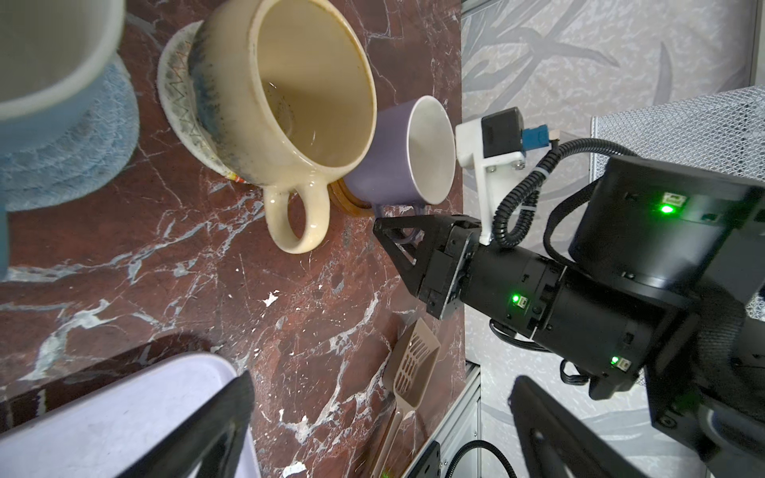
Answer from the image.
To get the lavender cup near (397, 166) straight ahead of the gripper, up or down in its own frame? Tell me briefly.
You'd move up.

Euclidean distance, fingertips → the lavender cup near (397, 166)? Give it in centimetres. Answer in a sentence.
The lavender cup near (397, 166) sits 16.8 cm from the gripper's fingertips.

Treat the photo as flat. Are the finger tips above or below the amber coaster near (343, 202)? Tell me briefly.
The finger tips appear below the amber coaster near (343, 202) in the photo.

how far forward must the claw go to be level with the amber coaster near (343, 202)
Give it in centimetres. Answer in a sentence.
The along-axis distance from the fingertips to the amber coaster near (343, 202) works out to 19.9 cm.

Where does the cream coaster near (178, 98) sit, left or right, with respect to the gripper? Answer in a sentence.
To grasp the cream coaster near (178, 98), the jaws have to slide left.

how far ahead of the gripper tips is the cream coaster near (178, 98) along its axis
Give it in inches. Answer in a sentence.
The forward distance from the fingertips along the gripper's axis to the cream coaster near (178, 98) is 5.0 in.

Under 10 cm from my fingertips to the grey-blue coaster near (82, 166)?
no

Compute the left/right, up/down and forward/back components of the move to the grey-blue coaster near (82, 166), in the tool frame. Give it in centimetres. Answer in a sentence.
It's 15.3 cm to the left, 5.6 cm up and 8.1 cm forward.

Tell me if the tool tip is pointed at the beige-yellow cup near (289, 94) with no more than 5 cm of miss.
no

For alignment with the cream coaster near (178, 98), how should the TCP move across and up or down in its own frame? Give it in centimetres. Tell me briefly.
Move 12.5 cm to the left and 8.5 cm up.

